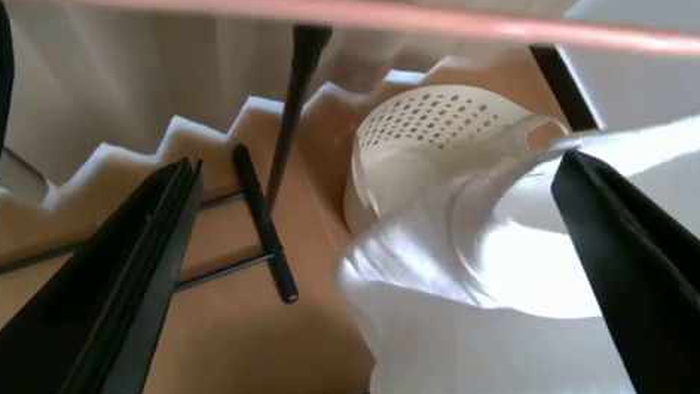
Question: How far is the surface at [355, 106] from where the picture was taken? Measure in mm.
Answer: 1324 millimetres.

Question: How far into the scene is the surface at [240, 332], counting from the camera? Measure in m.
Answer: 1.060 metres.

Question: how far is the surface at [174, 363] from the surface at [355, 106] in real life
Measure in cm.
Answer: 78.1 centimetres.

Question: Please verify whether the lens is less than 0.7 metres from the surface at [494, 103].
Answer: No.

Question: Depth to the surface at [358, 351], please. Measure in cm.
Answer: 109.9 centimetres.

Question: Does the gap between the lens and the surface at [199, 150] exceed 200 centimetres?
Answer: No.

